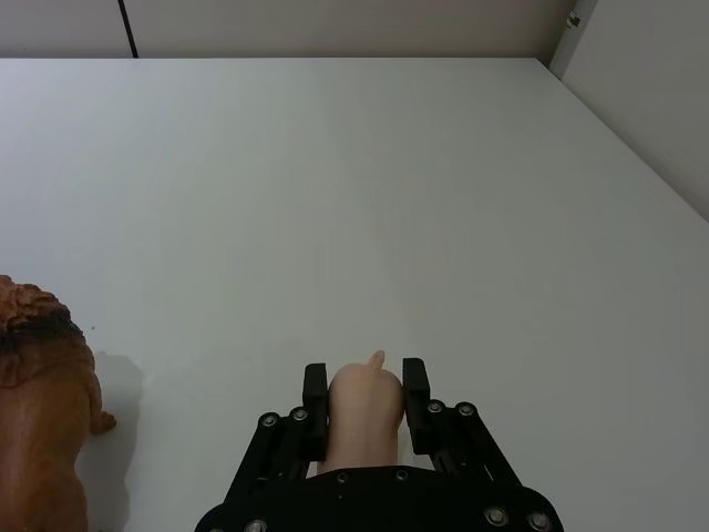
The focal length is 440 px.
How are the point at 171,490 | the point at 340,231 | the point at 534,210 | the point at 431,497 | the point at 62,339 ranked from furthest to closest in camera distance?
the point at 534,210 > the point at 340,231 > the point at 171,490 > the point at 62,339 > the point at 431,497

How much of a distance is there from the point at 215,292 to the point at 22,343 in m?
0.11

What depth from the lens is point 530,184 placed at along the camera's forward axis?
0.33 m

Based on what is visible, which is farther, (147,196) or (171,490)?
(147,196)

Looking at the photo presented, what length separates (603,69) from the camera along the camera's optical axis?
40.6 cm

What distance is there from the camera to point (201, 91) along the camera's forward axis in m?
0.37

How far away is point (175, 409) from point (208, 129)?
0.739 ft

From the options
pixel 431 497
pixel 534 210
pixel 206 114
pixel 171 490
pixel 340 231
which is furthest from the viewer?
pixel 206 114

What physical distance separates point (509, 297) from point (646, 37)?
0.28m

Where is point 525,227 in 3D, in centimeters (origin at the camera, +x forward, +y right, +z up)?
(29.9, 11.9, 2.7)

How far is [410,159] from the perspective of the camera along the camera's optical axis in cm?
33.7

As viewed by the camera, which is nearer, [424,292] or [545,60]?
[424,292]

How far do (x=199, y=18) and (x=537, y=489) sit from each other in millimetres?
443

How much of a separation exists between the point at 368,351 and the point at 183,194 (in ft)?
0.54

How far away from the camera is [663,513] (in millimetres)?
188

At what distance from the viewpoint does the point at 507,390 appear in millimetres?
220

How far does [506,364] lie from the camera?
22.9cm

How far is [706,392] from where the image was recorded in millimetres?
229

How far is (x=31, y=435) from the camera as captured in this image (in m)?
0.14

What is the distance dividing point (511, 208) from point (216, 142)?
0.733ft

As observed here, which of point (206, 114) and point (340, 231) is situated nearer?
point (340, 231)

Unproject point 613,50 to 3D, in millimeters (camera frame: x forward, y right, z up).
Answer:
(394, 238, 197)

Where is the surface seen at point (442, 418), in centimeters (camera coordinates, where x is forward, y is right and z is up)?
(14.5, 3.0, -5.1)
